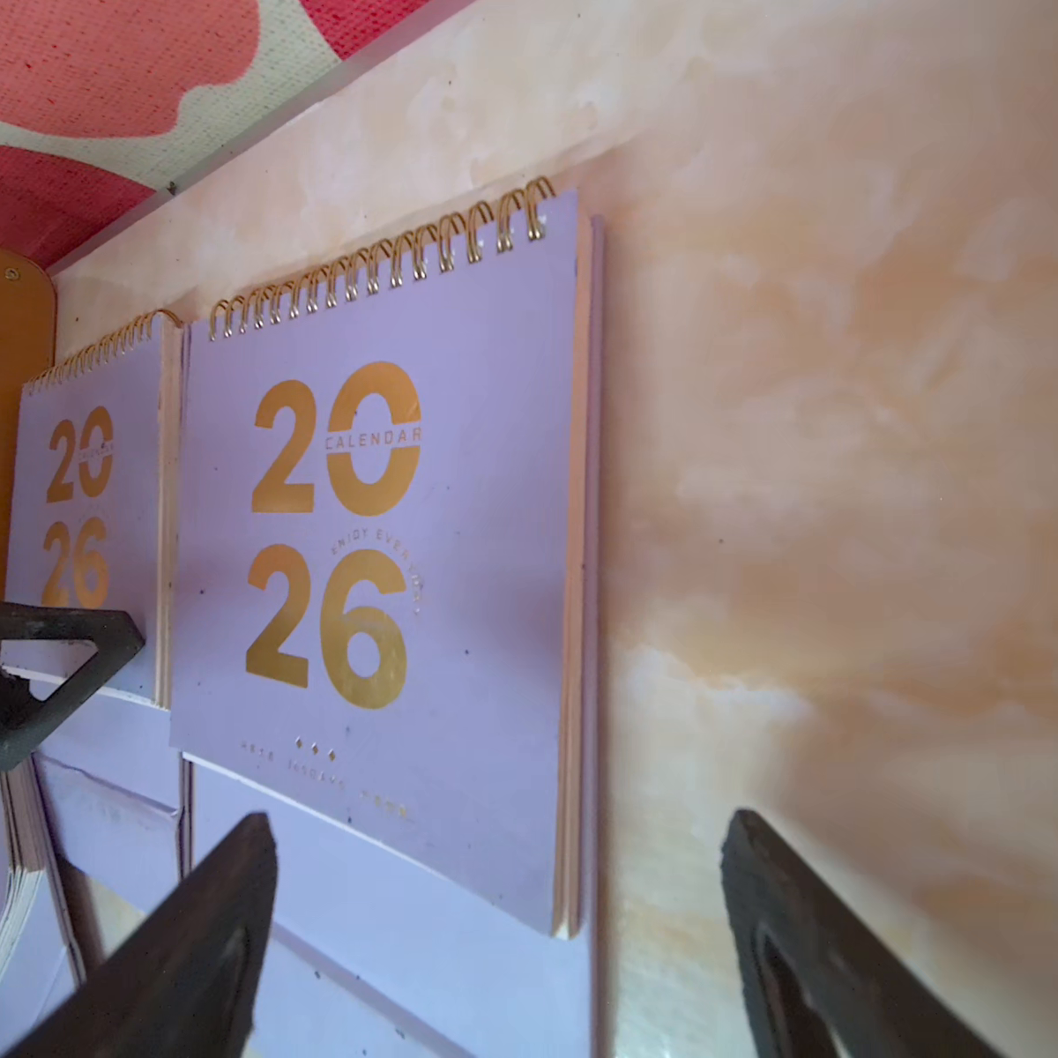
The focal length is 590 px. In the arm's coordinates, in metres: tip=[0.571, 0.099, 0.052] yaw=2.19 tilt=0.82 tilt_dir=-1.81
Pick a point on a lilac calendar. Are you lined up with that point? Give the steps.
Lilac calendar: pixel (373, 569)
Going straight down, the gripper lands at: (572, 803)
Error right in the image ≈ -0.056 m
Error up in the image ≈ 0.044 m
Image right, in the arm's axes = (cos(yaw), sin(yaw)) = (cos(2.19), sin(2.19)) = (-0.580, 0.814)
Image up, in the arm's axes = (-sin(yaw), cos(yaw)) = (-0.814, -0.580)
Move = error right · image right + error up · image up = -0.056 · (-0.580, 0.814) + 0.044 · (-0.814, -0.580) = (-0.003, -0.071) m
New position = tip + move = (0.571, 0.099) + (-0.003, -0.071) = (0.568, 0.028) m
Length of the move = √((-0.003)² + (-0.071)²) = 0.071 m
Lined up (within 0.02 m)? 0.071 ≥ 0.02, so no
